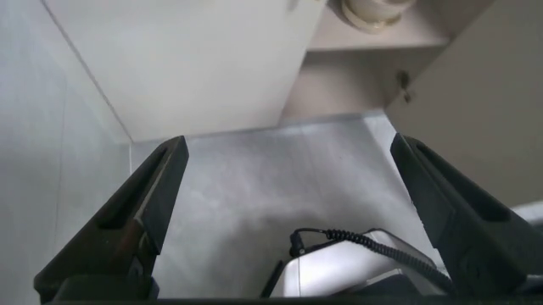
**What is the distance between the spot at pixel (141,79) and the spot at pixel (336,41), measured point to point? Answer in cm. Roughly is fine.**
39 cm

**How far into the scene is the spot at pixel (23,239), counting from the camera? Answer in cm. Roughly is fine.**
32 cm

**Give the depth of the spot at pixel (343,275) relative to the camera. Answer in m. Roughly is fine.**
0.56 m

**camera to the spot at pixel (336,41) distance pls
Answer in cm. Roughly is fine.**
57 cm

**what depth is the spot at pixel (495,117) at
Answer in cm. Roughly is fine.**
60 cm

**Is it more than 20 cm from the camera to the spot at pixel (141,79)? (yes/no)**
Yes

